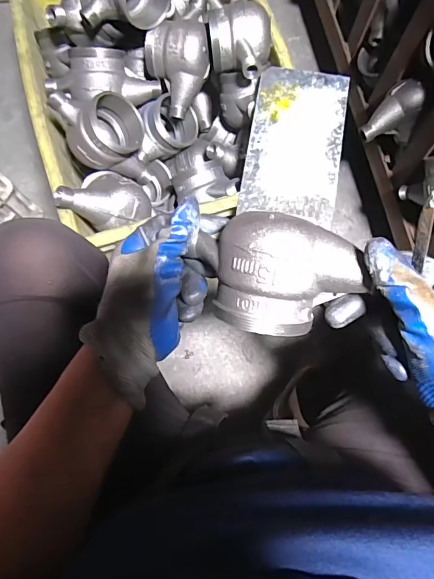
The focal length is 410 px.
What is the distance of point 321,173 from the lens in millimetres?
525

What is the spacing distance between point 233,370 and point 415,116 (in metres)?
0.51

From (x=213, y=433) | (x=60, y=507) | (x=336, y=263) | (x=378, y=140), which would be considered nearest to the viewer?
(x=60, y=507)

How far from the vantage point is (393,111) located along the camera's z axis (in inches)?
23.80

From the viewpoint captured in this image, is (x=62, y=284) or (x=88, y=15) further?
(x=88, y=15)

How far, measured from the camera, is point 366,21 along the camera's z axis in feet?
2.24

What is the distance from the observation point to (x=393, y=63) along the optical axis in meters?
0.63

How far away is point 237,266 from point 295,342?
1.753 ft

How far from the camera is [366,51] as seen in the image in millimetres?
709

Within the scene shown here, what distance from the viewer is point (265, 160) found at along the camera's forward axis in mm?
529

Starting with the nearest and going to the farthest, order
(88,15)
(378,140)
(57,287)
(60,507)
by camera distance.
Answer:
1. (60,507)
2. (57,287)
3. (88,15)
4. (378,140)

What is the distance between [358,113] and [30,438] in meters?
0.76

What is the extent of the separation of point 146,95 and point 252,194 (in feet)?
0.76

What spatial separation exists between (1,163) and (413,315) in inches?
35.14

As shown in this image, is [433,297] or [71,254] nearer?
[433,297]

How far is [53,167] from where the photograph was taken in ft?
1.75

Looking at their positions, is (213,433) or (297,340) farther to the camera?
(297,340)

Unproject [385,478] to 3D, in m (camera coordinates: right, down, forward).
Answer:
(0.144, 0.161, 0.351)

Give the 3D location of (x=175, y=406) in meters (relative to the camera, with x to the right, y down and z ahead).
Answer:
(-0.044, 0.124, 0.433)

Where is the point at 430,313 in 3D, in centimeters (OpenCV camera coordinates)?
(13.3, 1.5, 25.5)

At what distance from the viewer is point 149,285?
0.28m

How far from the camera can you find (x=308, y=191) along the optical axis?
52.0 cm
